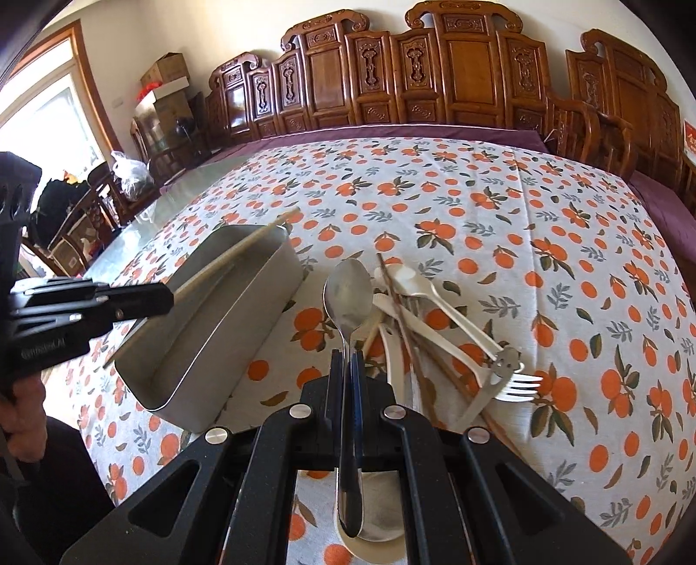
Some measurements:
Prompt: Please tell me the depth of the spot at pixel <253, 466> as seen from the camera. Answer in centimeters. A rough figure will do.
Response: Around 5 centimeters

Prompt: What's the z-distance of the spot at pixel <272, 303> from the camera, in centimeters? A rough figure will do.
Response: Around 24 centimeters

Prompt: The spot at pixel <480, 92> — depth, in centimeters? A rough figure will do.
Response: Around 78 centimeters

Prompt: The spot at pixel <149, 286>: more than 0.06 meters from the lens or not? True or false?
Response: True

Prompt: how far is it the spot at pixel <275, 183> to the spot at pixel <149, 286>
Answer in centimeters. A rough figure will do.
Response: Around 42 centimeters

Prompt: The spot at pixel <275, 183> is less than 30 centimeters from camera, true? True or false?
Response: False

